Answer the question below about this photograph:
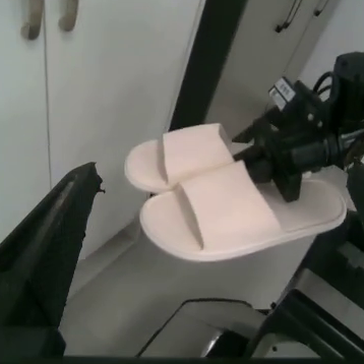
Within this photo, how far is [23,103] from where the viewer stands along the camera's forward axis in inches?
10.90

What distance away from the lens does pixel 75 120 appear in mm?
342

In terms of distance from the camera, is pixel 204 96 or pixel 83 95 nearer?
pixel 83 95

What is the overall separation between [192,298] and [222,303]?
76 mm

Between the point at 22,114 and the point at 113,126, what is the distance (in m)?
0.14

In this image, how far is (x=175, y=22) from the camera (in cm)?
39.9

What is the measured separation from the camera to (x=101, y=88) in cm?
35.1

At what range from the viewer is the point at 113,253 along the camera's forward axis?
0.80m

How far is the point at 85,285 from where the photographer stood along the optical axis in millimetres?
752

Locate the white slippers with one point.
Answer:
(229,202)

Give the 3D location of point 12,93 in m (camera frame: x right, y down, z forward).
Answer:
(-0.132, -0.069, 0.263)

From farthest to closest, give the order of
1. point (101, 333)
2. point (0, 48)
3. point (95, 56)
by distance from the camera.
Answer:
point (101, 333) > point (95, 56) > point (0, 48)

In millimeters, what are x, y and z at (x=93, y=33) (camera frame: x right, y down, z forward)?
(-79, -135, 302)

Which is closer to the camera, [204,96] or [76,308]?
[204,96]

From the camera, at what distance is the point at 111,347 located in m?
0.68

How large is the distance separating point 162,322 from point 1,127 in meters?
0.61

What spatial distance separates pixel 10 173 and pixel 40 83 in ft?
0.29

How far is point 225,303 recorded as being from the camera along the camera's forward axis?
81.9cm
